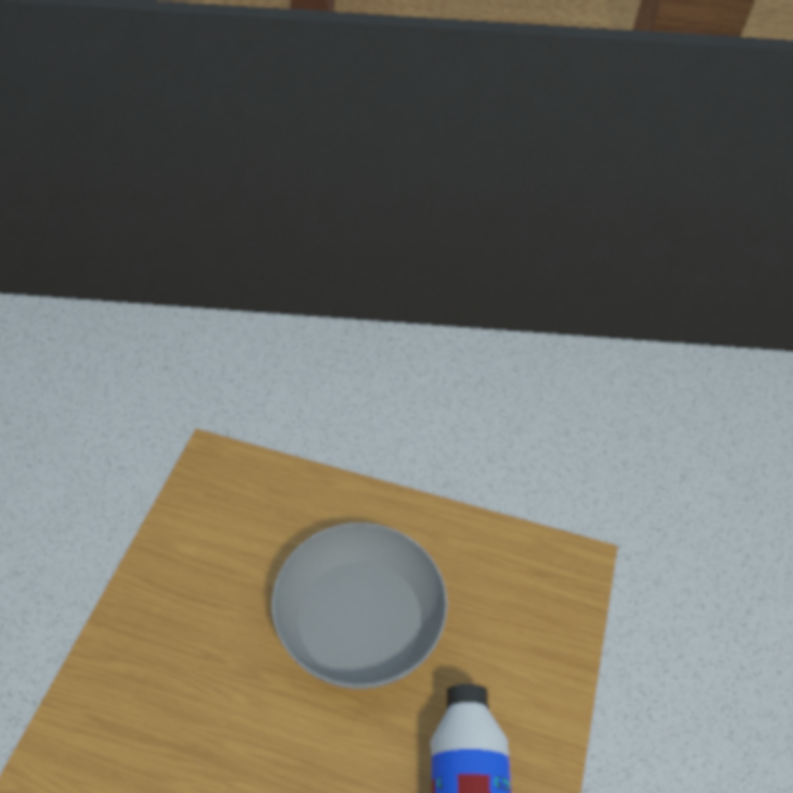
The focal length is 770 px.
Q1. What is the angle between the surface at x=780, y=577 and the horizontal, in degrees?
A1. 0

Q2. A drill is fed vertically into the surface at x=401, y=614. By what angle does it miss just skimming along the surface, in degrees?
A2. 90

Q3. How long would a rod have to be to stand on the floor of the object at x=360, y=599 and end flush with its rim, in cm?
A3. 3

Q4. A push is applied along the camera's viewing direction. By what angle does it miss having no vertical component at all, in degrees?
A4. 51

